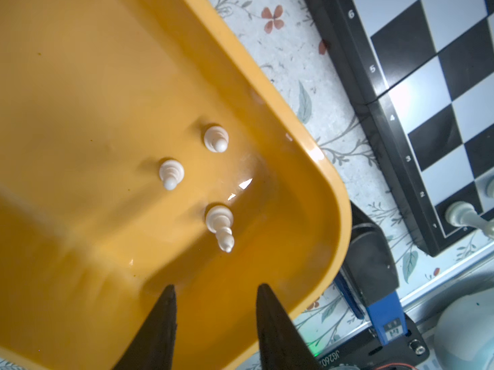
If you cut the picture in two and binned the half with the part of the yellow tray seen at (66,76), which half, left or right, did you bin?
[A] left
[B] right

A

If a hand at the photo's centre reaches for the white chessman seen at (461,215), does it go left or right?
[A] right
[B] left

A

Pulling the yellow tray seen at (66,76) to centre it in the picture: is the trailing edge its right or left side?
[A] right
[B] left

B

If you faced the camera, which of your ears, right or left, would be nearer to the white chessman seen at (461,215)?
[A] right
[B] left

B

